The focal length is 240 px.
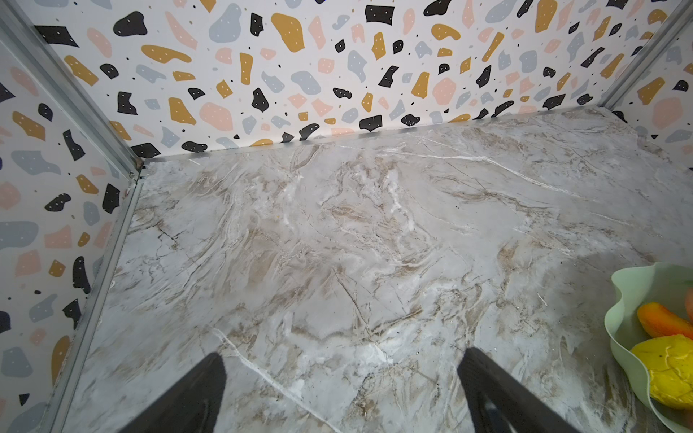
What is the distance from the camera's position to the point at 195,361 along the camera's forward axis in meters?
0.303

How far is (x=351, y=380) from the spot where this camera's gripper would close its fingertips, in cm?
23.5

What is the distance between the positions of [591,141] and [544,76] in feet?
0.580

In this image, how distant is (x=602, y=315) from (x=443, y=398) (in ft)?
0.865

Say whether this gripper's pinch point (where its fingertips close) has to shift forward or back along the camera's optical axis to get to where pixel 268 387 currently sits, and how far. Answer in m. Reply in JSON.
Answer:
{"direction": "forward", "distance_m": 0.195}

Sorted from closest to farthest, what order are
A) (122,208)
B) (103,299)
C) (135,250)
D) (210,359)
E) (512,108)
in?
(210,359), (103,299), (135,250), (122,208), (512,108)

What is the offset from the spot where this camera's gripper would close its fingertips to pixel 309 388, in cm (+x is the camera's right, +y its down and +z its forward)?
(-3.8, 12.9, 19.5)

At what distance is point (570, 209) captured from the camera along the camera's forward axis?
44.4cm

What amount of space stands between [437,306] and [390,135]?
36.7cm

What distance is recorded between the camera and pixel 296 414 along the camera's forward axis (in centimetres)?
27.6

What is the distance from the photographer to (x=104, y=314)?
1.088 feet

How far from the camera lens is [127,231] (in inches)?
15.99

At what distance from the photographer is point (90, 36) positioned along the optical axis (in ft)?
1.178

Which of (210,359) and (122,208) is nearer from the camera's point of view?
(210,359)

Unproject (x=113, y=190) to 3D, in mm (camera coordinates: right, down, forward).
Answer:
(-452, -68, 476)

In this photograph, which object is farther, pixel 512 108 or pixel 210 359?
pixel 512 108

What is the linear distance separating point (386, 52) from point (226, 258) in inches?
18.06

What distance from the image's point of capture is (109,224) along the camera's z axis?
0.455 m

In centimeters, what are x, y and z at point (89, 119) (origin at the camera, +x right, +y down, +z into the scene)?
(-43.8, -17.5, 41.8)

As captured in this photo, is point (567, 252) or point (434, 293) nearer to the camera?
point (434, 293)

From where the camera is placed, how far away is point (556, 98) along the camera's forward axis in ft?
2.065

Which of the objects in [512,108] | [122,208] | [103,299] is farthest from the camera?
[512,108]

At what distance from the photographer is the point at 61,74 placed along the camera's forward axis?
371 mm

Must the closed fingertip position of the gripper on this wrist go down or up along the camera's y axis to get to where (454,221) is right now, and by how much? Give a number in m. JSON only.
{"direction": "up", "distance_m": 0.059}

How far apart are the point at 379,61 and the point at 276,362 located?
51.9 cm

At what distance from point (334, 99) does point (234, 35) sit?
203 mm

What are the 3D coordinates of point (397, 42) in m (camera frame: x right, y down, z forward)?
(0.104, -0.327, 0.458)
